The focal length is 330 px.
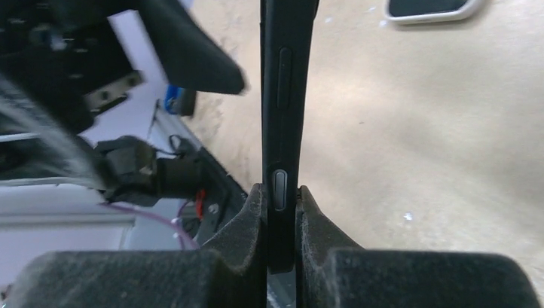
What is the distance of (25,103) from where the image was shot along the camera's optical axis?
133 millimetres

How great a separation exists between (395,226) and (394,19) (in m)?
0.16

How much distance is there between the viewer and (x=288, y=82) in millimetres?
85

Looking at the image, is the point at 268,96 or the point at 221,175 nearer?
the point at 268,96

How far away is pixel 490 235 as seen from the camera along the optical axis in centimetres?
19.8

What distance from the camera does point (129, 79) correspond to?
22.0 centimetres

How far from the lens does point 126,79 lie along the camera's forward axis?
8.60 inches

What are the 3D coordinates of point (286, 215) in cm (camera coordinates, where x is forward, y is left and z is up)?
(10.3, -0.5, -2.0)

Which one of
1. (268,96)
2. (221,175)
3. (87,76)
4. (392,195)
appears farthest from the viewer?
(221,175)

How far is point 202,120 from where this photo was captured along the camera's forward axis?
0.56m

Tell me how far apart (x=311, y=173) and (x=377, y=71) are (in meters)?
0.12

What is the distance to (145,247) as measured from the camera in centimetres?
71.9

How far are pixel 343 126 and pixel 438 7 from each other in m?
0.12

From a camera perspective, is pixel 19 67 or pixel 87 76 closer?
pixel 19 67

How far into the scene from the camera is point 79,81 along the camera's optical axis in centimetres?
19.5

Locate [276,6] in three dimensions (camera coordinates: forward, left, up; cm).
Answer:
(7.4, -0.1, 3.3)

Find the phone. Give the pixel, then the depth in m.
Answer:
(286,62), 0.082 m

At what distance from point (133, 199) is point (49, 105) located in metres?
0.28
